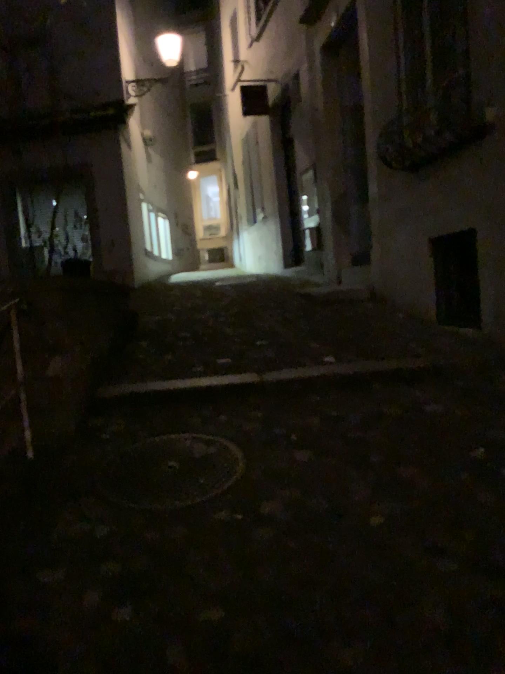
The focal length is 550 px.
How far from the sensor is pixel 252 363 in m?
3.91

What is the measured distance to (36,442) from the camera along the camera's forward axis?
109 inches

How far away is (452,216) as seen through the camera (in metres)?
4.26

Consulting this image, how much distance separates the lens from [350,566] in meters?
1.88

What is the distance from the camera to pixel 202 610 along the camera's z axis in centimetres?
170

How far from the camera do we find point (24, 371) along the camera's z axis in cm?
286

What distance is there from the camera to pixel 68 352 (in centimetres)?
298

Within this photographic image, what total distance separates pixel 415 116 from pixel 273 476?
2.84 metres

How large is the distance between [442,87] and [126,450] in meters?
3.18

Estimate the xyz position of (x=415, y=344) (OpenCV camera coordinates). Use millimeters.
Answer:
(1227, 114, 4102)

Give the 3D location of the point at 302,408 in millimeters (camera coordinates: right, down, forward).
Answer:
(296, 454, 3182)

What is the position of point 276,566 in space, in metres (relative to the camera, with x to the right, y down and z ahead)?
(0.09, 0.81, 1.89)

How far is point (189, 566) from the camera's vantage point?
1903 mm

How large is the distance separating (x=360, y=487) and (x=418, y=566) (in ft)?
1.72

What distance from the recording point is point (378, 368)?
3646 millimetres

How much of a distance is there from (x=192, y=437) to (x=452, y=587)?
150 centimetres

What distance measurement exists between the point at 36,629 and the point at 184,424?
1.47m
